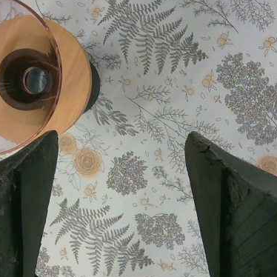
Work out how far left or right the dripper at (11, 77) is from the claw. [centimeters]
For the dripper at (11, 77): 10.6 cm left.

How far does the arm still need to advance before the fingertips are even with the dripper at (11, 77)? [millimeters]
Approx. 118 mm.

